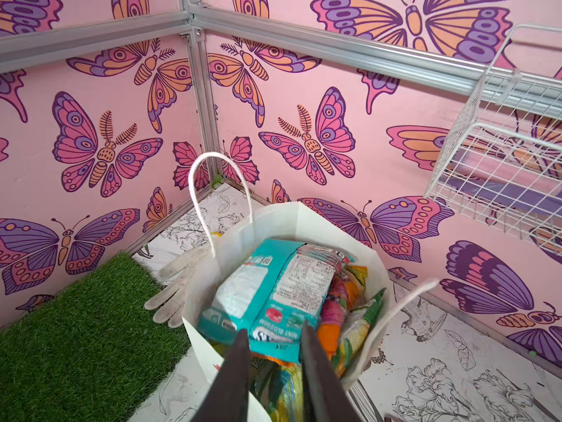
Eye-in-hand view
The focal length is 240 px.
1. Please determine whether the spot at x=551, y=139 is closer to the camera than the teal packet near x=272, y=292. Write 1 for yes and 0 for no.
0
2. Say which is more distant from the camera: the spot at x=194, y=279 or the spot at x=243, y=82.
the spot at x=243, y=82
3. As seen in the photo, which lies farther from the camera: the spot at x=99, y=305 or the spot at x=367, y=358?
the spot at x=99, y=305
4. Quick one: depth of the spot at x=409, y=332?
19.1 inches
